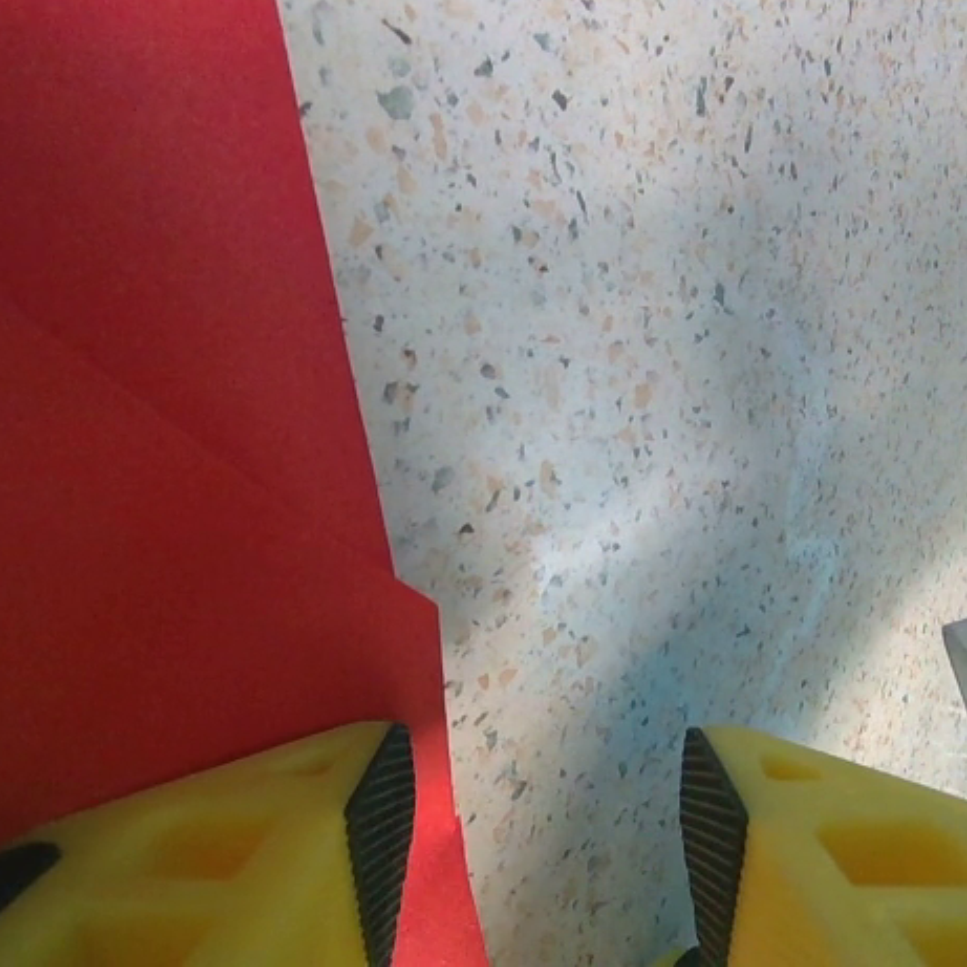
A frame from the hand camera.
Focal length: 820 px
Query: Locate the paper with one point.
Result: (97, 487)
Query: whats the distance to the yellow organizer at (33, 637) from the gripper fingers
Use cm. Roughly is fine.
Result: I'd need a view that shows the yellow organizer, and this one doesn't.
